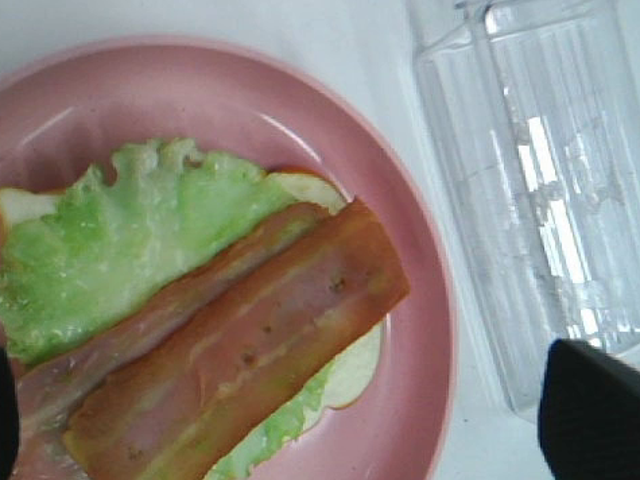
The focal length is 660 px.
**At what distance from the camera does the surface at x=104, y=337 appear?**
approx. 0.20 m

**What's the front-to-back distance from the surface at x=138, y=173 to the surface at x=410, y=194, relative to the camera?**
approx. 0.04 m

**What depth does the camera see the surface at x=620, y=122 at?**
approx. 0.36 m

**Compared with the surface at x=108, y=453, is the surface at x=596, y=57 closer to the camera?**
nope

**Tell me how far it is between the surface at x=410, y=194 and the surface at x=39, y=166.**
approx. 0.13 m

